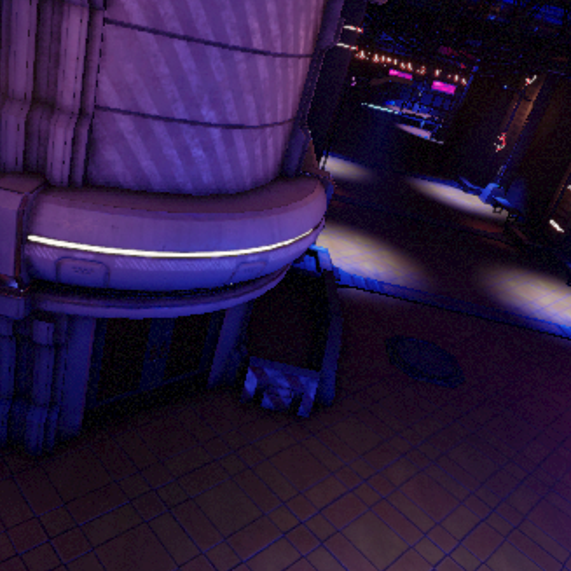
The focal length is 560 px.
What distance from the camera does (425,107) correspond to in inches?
2497

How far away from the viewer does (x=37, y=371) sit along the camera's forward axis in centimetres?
829

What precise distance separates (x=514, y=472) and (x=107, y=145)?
33.9 ft

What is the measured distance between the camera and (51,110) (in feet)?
21.6

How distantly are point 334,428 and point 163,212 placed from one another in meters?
6.57

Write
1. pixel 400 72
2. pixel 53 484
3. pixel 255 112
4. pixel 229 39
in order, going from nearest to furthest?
1. pixel 229 39
2. pixel 255 112
3. pixel 53 484
4. pixel 400 72

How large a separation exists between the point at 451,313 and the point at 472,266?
521cm

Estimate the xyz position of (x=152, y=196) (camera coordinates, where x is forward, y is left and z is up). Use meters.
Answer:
(7.35, 1.81, 1.20)

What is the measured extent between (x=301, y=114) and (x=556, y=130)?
25494 millimetres

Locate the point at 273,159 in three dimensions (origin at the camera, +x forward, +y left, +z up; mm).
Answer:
(9026, 238, 2034)

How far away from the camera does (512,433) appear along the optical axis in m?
13.3

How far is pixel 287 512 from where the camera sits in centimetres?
940

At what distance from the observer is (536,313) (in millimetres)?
20179

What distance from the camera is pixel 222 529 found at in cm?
872

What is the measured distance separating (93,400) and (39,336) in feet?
6.84

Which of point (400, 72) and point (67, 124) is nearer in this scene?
point (67, 124)

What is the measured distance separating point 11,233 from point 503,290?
18674 mm

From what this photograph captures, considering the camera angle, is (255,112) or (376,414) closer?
(255,112)

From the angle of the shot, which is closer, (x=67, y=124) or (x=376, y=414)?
(x=67, y=124)

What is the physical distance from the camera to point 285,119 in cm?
883

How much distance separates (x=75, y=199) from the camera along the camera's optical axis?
21.6ft

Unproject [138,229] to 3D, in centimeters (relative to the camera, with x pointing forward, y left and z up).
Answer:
(676, 184, 69)

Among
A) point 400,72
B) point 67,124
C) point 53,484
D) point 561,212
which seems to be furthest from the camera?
point 400,72
